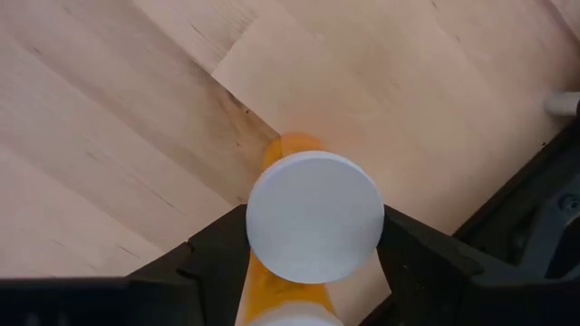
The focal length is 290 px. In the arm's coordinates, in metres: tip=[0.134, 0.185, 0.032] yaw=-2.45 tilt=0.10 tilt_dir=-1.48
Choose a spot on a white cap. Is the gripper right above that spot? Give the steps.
White cap: pixel (312, 217)
Spot straight below the gripper: (316, 213)
Offset right in the image ≈ -0.004 m
Offset up in the image ≈ 0.009 m
Image right, in the arm's axes = (cos(yaw), sin(yaw)) = (cos(-2.45), sin(-2.45)) = (-0.770, -0.638)
Image up, in the arm's axes = (-sin(yaw), cos(yaw)) = (0.638, -0.770)
Move = offset right × image right + offset up × image up = -0.004 × (-0.770, -0.638) + 0.009 × (0.638, -0.770) = (0.009, -0.004) m
Target = tip + move = (0.134, 0.185) + (0.009, -0.004) = (0.143, 0.181) m
Distance to move = √(0.009² + (-0.004)²) = 0.010 m
Lined up (within 0.02 m)? 0.010 < 0.02, so yes
